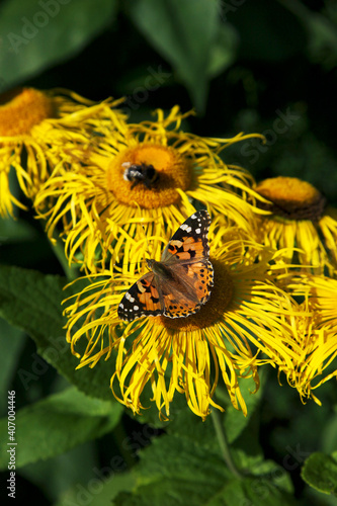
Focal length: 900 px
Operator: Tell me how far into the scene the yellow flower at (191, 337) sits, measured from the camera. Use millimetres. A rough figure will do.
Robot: 373 millimetres
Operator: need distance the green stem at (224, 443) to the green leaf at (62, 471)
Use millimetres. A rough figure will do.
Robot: 163 millimetres
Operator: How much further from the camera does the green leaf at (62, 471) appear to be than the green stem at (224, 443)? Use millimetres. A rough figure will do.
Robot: 131 millimetres
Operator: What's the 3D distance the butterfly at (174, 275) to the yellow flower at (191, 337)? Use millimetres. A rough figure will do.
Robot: 27 millimetres
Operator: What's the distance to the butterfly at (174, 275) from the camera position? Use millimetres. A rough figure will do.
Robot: 367 millimetres
